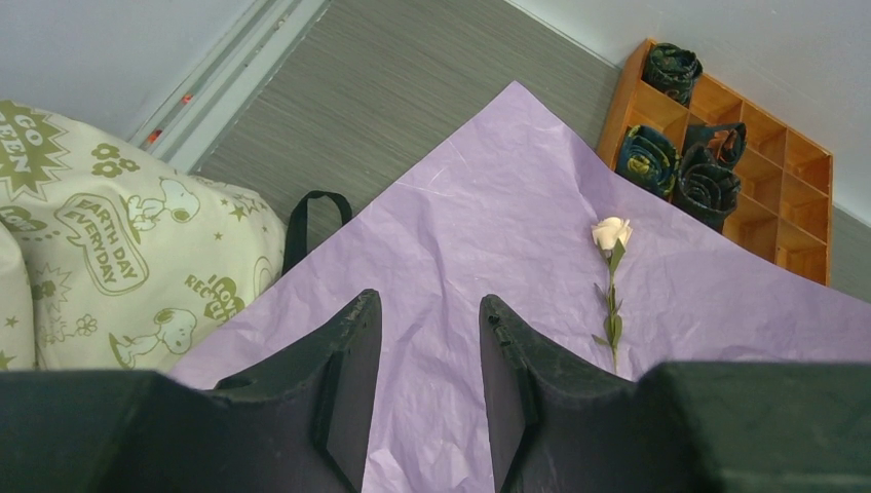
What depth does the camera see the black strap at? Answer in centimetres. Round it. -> About 40 cm
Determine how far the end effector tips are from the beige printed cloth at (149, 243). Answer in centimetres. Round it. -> About 24 cm
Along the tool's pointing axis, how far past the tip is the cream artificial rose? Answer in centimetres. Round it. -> About 26 cm
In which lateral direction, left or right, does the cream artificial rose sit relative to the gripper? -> Right
